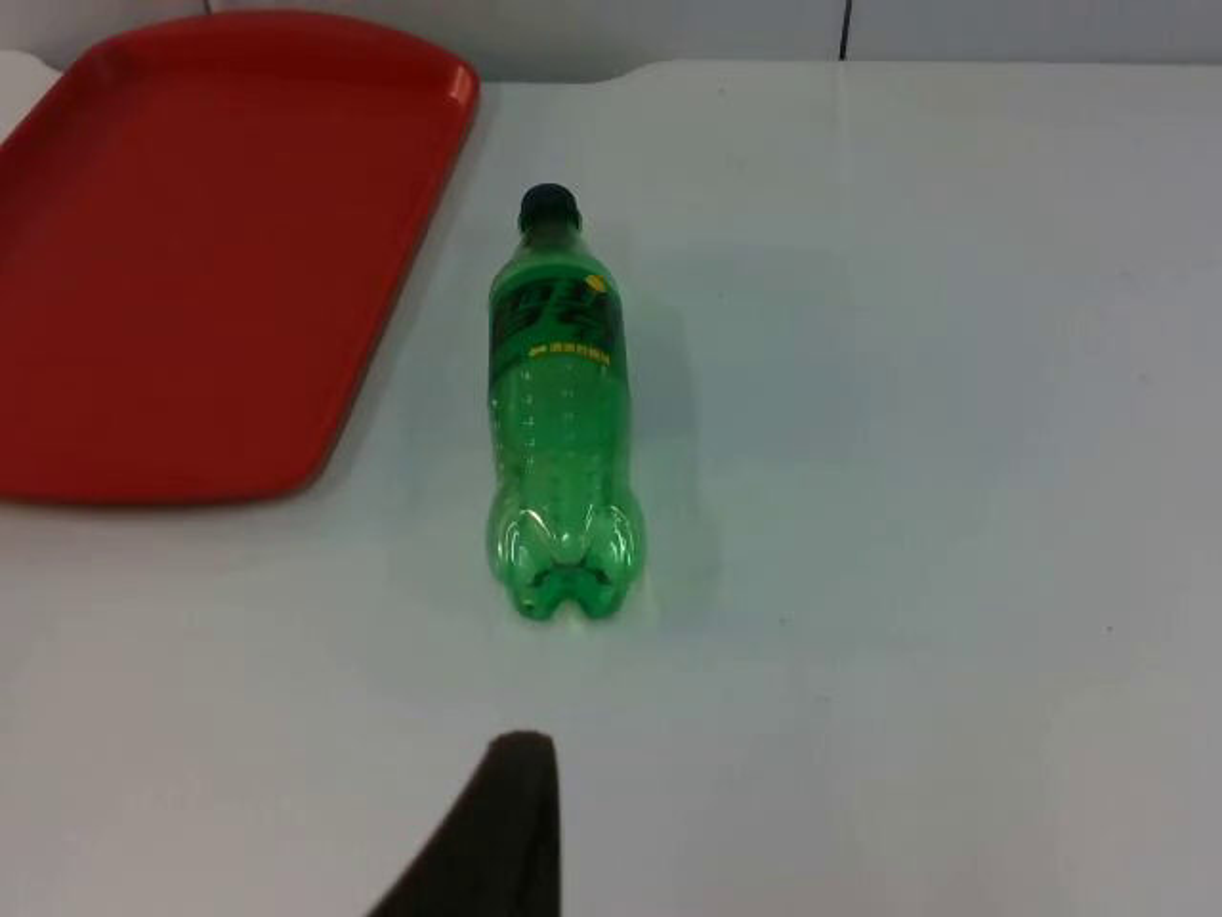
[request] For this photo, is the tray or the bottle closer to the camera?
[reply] bottle
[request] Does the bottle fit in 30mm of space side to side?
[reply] no
